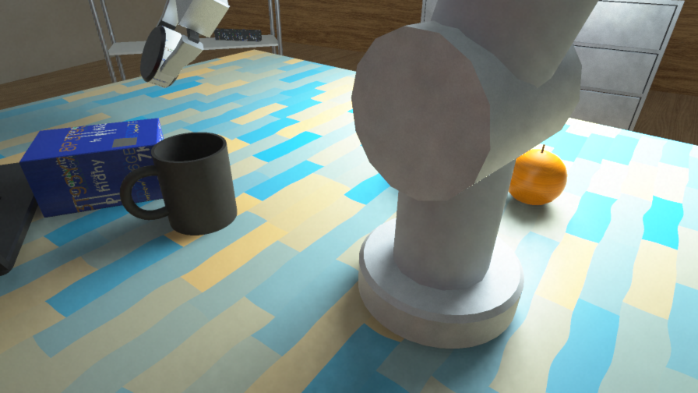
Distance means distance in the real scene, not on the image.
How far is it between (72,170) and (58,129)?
0.268ft

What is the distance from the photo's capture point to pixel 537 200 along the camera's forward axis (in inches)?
17.98

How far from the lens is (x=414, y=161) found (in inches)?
10.03

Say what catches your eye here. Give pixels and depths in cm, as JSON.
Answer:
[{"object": "box", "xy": [90, 165], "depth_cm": 43.7}, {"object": "mug", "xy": [188, 183], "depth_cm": 39.4}, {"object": "can", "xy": [158, 55], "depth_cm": 58.9}]

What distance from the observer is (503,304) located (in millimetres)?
304

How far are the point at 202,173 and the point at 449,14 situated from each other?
0.878 ft

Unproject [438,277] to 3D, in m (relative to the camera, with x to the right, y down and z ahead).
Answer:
(0.066, 0.060, 0.310)

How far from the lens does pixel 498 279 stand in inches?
12.81

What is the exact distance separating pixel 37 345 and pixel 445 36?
0.35 meters

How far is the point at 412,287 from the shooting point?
0.32 meters

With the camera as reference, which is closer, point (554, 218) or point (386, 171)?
point (386, 171)

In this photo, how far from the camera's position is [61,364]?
0.30 meters

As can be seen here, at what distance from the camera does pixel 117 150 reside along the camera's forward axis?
438mm

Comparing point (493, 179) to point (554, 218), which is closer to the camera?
point (493, 179)

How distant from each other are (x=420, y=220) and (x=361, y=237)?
0.14 m

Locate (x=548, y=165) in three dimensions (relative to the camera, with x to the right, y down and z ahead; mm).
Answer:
(212, -33, 444)

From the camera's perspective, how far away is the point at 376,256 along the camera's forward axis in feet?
1.14
